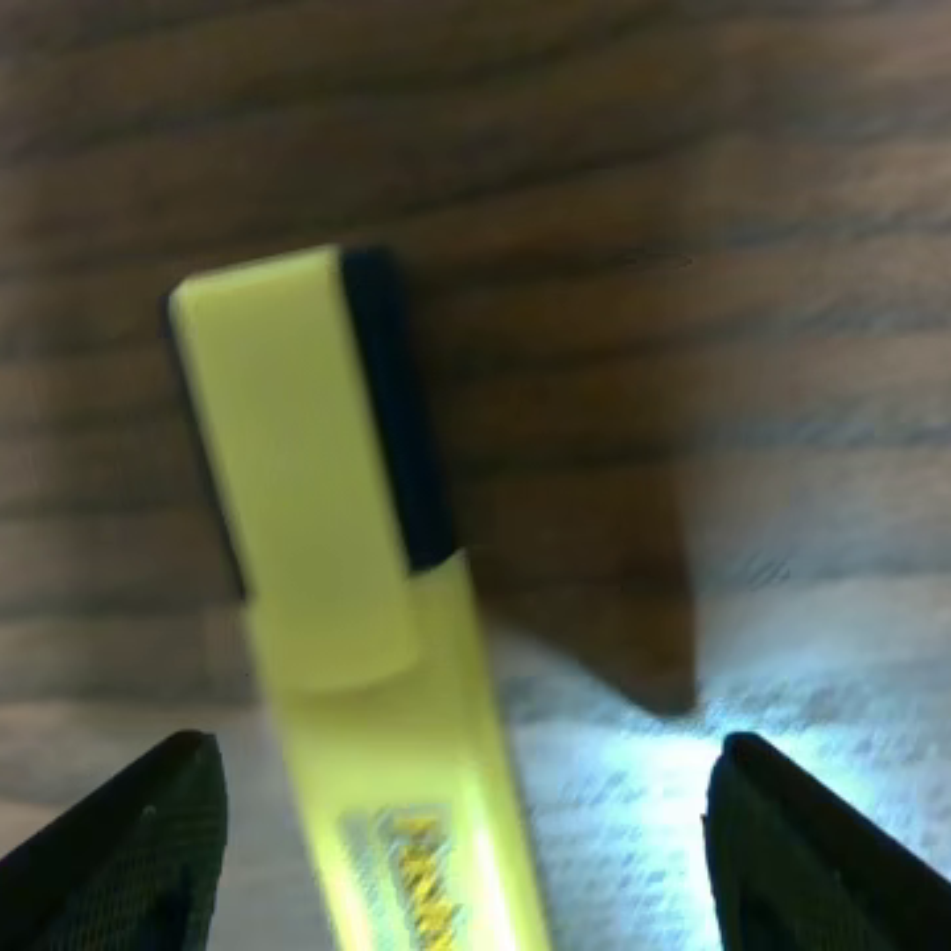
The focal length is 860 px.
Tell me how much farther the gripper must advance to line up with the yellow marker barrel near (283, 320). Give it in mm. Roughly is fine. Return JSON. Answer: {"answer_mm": 7}
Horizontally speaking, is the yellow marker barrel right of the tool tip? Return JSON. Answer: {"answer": false}
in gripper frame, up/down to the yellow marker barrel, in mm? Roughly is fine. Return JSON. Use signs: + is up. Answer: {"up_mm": 50}
